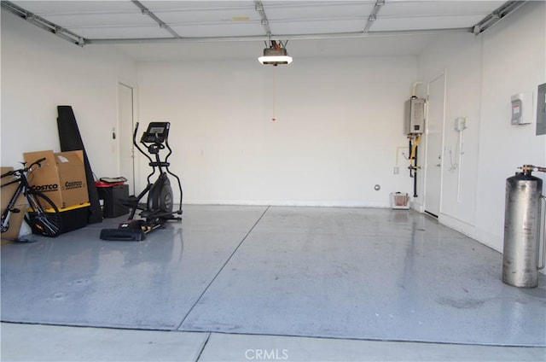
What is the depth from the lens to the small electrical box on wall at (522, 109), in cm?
341.8
